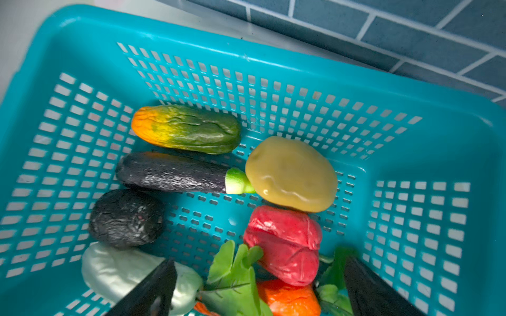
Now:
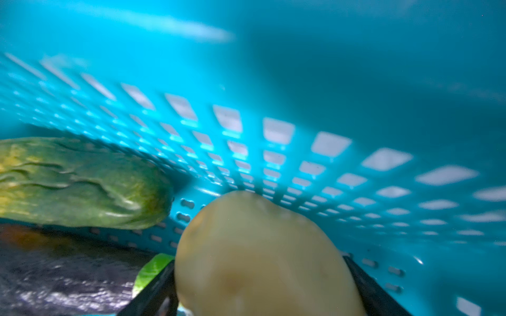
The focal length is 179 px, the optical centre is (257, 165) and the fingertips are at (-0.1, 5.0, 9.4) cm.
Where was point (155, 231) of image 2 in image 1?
[225, 159]
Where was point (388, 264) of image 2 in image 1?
[347, 174]
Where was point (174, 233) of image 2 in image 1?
[236, 160]
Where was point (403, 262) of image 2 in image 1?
[355, 172]
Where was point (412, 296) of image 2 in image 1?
[357, 186]
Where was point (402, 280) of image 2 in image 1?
[354, 181]
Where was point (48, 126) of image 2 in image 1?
[174, 101]
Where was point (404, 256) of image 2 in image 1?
[356, 169]
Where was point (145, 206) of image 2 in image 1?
[236, 133]
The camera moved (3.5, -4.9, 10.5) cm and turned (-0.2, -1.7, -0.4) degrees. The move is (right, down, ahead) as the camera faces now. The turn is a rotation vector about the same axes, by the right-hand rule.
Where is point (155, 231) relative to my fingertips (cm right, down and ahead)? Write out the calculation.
Match in image 1: (225, 159)
Lens distortion: small
Without the rotation = (225, 159) rotated by (0.2, 1.7, 0.4) degrees = (230, 158)
Shift in x = 230 - 155 = 75 px
Pixels from centre = 230 - 257 = -27 px
Depth = (focal length * move right - pixels from centre * move ahead) / shift = (179 * 3.5 - (-27) * 10.5) / 75 = (626.5 - (-283.5)) / 75 = 910 / 75 = 12.1 cm
Right of the camera ~ -7.0 cm
Down from the camera ~ 4.2 cm
Offset = (right, down, depth) - fingertips = (-7.0, 4.2, 12.1) - (-0.1, 5.0, 9.4) = (-6.9, -0.8, 2.7) cm
Between the fingers? no
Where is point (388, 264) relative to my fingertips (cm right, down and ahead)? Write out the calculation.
Match in image 1: (347, 174)
Lens distortion: small
Without the rotation = (347, 174) rotated by (0.2, 1.7, 0.4) degrees = (354, 174)
Shift in y = 174 - 264 = -90 px
Pixels from centre = 174 - 165 = 9 px
Depth = (focal length * move down - pixels from centre * move ahead) / shift = (179 * (-4.9) - 9 * 10.5) / (-90) = (-877.1 - 94.5) / (-90) = -971.6 / (-90) = 10.8 cm
Right of the camera ~ 7.9 cm
Down from the camera ~ 5.6 cm
Offset = (right, down, depth) - fingertips = (7.9, 5.6, 10.8) - (-0.1, 5.0, 9.4) = (8.0, 0.6, 1.4) cm
Between the fingers? no
